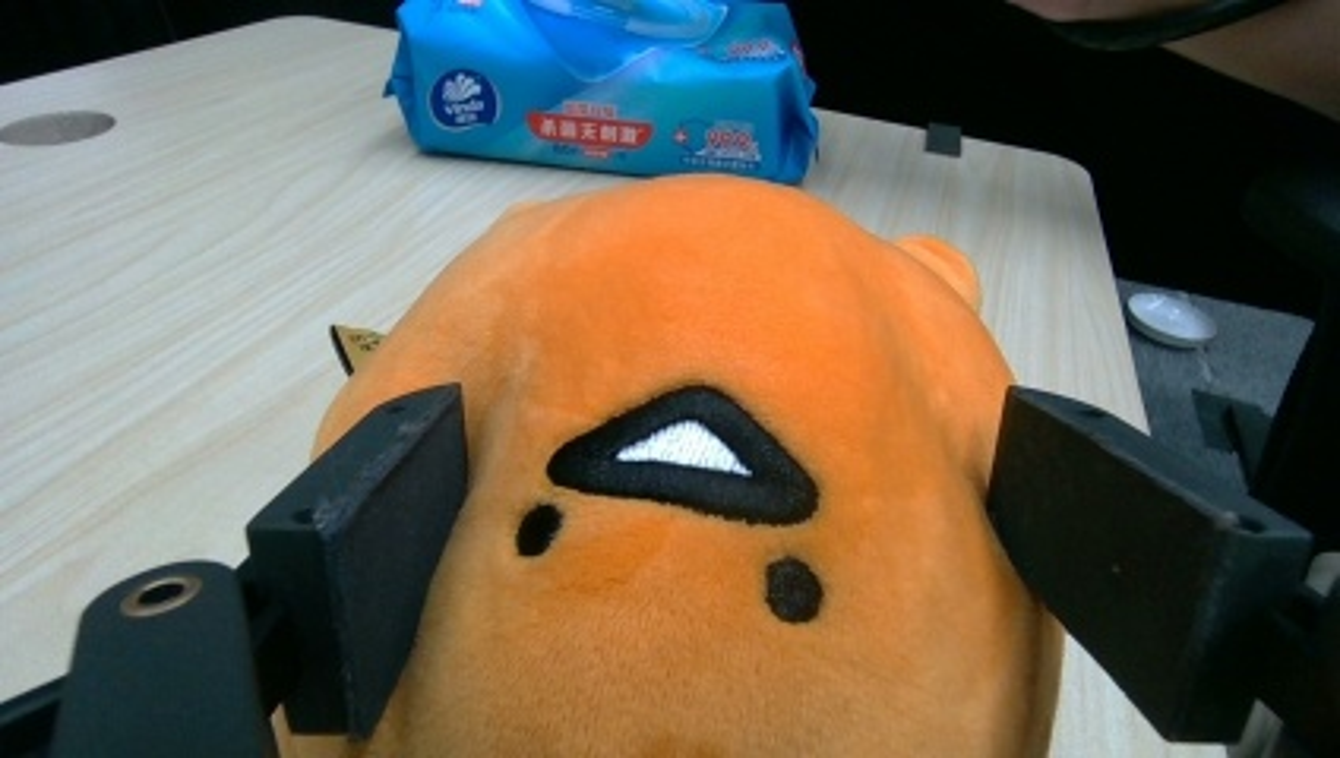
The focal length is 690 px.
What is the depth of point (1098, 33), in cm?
32.2
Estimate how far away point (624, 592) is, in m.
0.076
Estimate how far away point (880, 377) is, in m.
0.087
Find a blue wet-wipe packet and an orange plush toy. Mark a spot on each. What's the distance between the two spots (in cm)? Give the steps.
Blue wet-wipe packet: pixel (643, 86), depth ≈ 31.5 cm
Orange plush toy: pixel (728, 589), depth ≈ 7.7 cm
Gap in the image plane ≈ 15.9 cm
Depth gap = 31.5 − 7.7 = 23.8 cm
Distance = √(gap in the image plane² + depth gap²) = √(15.9² + 23.8²) = 28.6 cm
